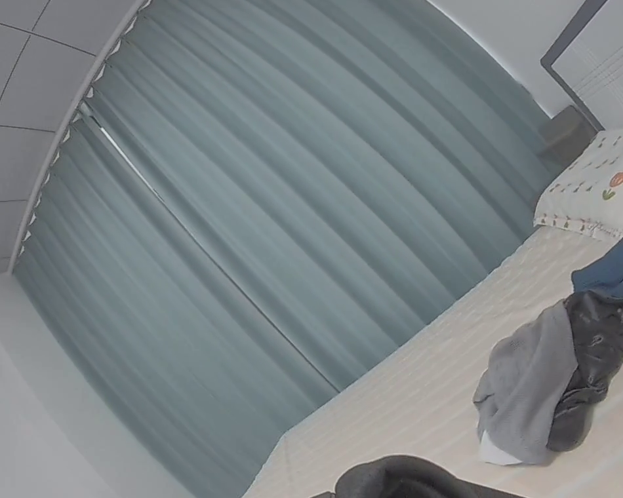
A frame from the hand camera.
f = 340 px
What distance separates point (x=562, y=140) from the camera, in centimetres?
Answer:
120.9 cm from the camera.
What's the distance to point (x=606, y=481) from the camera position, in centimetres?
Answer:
I'd estimate 21.8 cm.
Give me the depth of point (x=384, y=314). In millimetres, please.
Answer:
1613 mm from the camera.
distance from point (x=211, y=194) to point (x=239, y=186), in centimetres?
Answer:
approx 17.2 cm
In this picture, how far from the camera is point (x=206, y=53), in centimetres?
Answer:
Estimated at 178.7 cm.
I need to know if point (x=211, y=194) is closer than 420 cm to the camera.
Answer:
Yes.
